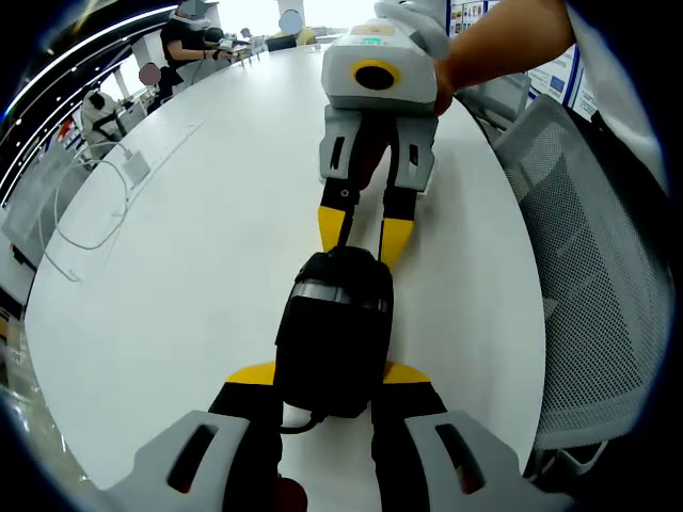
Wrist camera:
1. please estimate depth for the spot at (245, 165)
The camera is 10.6 inches from the spot at (245, 165).
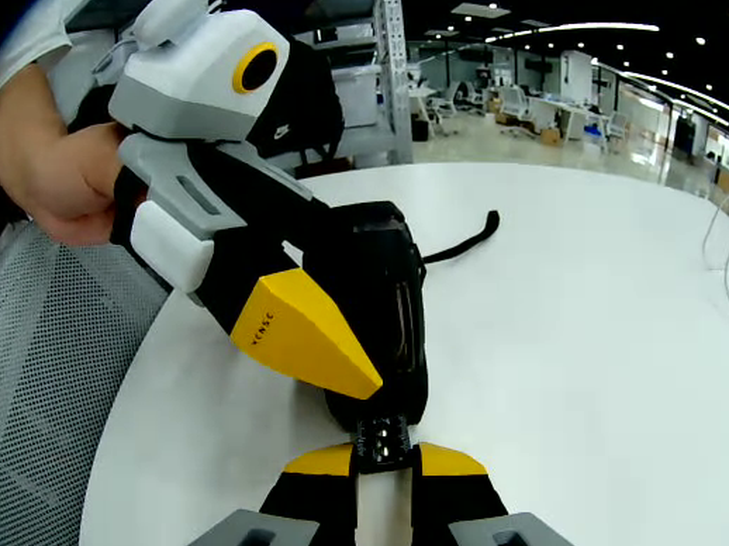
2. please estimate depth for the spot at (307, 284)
The camera is 3.9 inches from the spot at (307, 284).
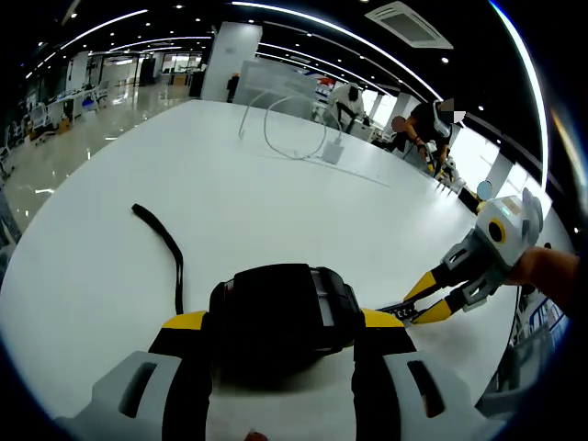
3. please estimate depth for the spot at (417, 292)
The camera is 7.4 inches from the spot at (417, 292).
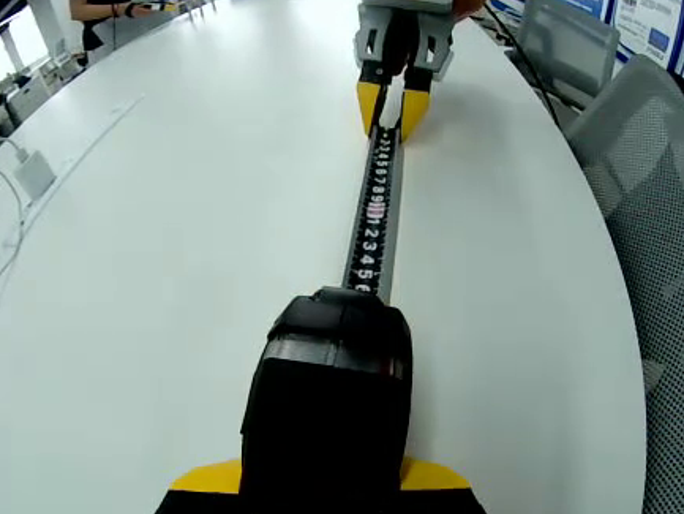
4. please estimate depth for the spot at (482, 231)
The camera is 8.8 inches from the spot at (482, 231).
